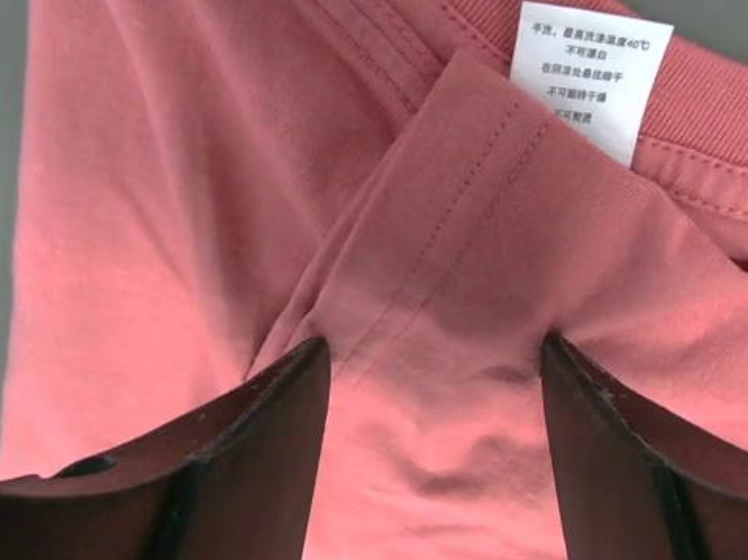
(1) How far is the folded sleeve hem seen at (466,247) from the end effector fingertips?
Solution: Around 3.0 cm
